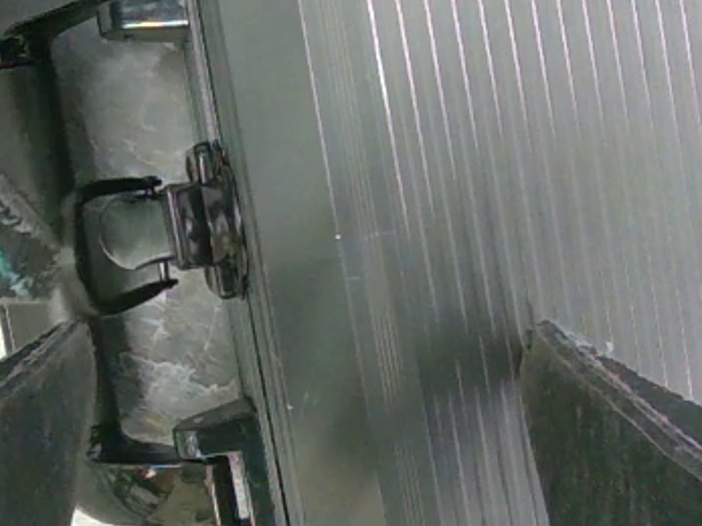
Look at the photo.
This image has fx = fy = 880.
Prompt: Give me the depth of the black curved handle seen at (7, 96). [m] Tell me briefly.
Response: Measured from the camera, the black curved handle seen at (7, 96) is 0.201m away.

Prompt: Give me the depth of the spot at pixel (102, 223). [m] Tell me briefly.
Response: Measured from the camera, the spot at pixel (102, 223) is 0.204m away.

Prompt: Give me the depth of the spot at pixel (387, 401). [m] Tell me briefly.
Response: Measured from the camera, the spot at pixel (387, 401) is 0.148m away.

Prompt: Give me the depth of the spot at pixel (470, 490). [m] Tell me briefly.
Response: Measured from the camera, the spot at pixel (470, 490) is 0.154m away.

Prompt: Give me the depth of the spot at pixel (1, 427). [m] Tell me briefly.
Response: Measured from the camera, the spot at pixel (1, 427) is 0.104m away.

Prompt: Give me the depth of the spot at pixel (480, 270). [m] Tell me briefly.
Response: Measured from the camera, the spot at pixel (480, 270) is 0.151m away.

